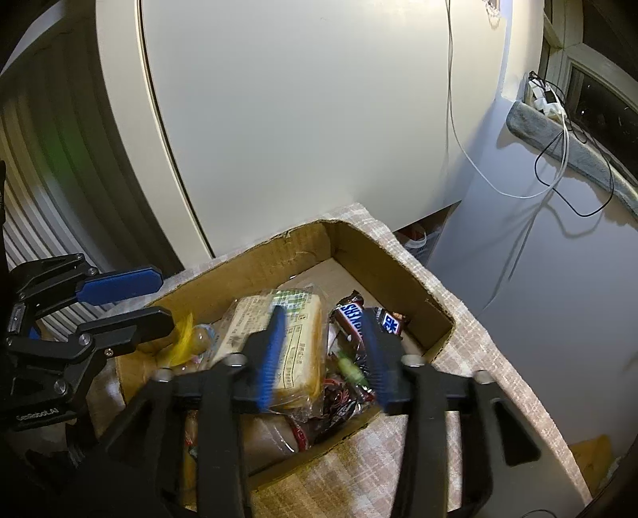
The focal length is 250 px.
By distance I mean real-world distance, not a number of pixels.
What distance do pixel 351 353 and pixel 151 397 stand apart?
6.49 inches

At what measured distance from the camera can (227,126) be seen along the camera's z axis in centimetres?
20.9

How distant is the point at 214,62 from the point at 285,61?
70 mm

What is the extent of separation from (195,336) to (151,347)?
5.6 cm

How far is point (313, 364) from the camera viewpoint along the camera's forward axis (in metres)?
0.153

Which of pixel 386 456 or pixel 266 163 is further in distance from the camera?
pixel 266 163

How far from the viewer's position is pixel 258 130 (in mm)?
230

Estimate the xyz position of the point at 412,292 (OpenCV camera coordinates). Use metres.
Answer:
(0.082, 0.035, 0.205)

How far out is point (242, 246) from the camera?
322 millimetres

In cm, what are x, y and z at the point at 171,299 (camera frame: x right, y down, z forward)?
(-13.4, 4.3, 19.1)

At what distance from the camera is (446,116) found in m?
0.345

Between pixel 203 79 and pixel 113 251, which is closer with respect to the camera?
pixel 203 79

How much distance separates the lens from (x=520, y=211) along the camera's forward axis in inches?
17.19

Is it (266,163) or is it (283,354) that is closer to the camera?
(283,354)

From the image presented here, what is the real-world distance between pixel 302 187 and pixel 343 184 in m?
0.069

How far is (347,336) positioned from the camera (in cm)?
19.9

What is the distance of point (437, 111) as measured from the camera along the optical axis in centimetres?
32.8

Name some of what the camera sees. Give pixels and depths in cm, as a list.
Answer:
- wrapped bread packet [301, 343]: 16.7 cm
- yellow sweet [184, 331]: 20.4 cm
- cardboard box [247, 271]: 23.1 cm
